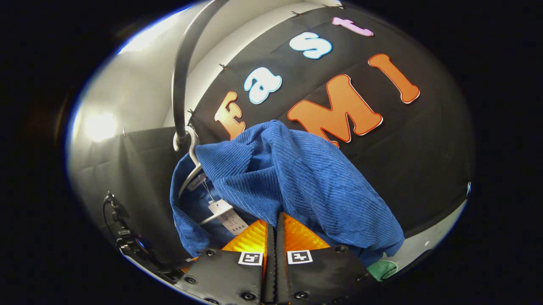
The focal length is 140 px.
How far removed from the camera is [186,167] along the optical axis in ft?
0.687

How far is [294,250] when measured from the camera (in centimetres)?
7.4

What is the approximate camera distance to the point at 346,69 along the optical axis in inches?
17.29

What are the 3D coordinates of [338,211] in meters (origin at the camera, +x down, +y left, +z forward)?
(0.077, -0.080, 0.139)

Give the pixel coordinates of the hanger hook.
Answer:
(186, 137)

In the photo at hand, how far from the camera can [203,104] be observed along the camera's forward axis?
0.898 m

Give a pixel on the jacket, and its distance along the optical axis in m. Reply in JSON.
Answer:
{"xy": [305, 186], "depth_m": 0.152}

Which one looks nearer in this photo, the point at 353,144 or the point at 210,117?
the point at 353,144

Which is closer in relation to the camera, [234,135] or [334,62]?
[334,62]

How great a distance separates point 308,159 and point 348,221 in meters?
0.106

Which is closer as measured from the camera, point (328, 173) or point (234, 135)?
point (328, 173)

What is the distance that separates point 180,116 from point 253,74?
0.722 metres

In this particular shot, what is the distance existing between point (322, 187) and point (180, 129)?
0.784ft

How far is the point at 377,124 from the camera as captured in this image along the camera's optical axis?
0.461 meters

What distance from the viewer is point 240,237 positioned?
91 millimetres

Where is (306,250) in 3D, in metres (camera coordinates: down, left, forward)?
(0.070, -0.022, 0.066)

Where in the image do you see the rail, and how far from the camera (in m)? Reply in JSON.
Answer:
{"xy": [180, 76], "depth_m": 0.100}

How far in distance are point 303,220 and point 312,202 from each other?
0.031 m

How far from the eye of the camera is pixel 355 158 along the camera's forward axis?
1.860ft

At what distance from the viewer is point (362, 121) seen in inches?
19.37
